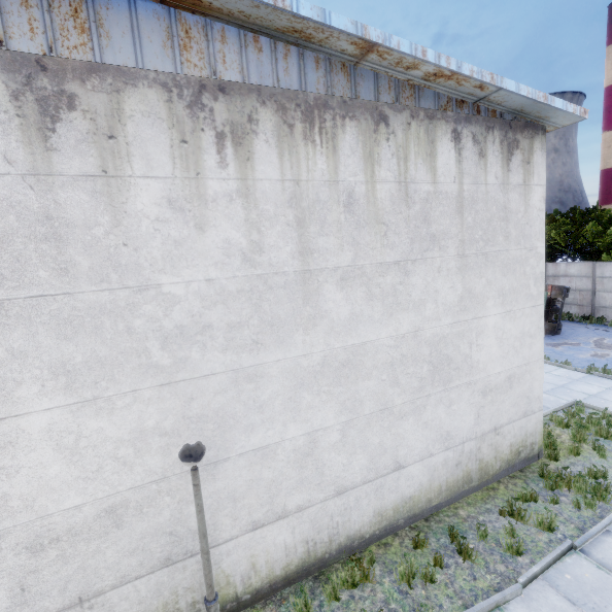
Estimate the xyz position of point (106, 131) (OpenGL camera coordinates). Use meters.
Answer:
(-2.43, 2.13, -3.95)

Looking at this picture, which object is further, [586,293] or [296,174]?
[586,293]

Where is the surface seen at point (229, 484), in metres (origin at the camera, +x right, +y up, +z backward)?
(-1.17, -2.72, -5.09)

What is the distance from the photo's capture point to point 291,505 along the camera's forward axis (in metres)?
5.58

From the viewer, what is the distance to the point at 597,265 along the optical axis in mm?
20503

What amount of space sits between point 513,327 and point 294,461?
5.69 m

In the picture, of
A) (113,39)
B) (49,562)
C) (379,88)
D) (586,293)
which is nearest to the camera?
(113,39)

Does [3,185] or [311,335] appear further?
[311,335]

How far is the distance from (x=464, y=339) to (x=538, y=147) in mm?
4622

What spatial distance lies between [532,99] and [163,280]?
24.2 feet

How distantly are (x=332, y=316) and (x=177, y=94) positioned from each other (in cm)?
385

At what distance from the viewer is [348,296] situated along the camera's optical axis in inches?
221

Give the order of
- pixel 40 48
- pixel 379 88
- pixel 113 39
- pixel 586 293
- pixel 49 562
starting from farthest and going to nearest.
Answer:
pixel 586 293 > pixel 379 88 > pixel 49 562 > pixel 113 39 > pixel 40 48

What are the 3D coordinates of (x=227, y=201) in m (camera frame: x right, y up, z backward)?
(-1.11, 1.49, -4.62)

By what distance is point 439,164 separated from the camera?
6147 mm

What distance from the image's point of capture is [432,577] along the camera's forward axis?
5581 millimetres

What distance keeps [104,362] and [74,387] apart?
0.44 meters

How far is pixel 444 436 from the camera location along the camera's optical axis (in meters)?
6.94

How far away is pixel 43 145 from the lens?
3.72 metres

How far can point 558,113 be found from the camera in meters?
6.74

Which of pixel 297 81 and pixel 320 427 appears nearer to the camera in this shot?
pixel 297 81

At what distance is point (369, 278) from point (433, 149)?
2.74 metres

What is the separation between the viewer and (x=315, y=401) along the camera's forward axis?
5568 millimetres
